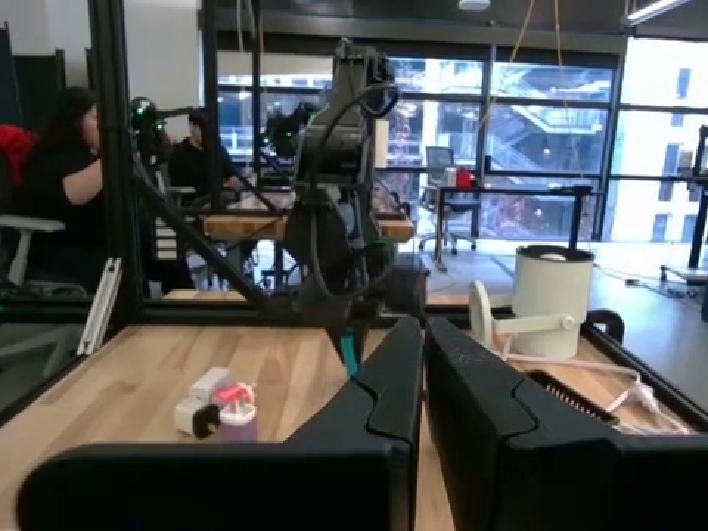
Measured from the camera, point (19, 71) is 319 cm away.
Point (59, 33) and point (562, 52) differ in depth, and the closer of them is point (59, 33).
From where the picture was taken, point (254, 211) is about 186 cm away.
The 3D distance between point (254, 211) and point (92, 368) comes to 128 cm.
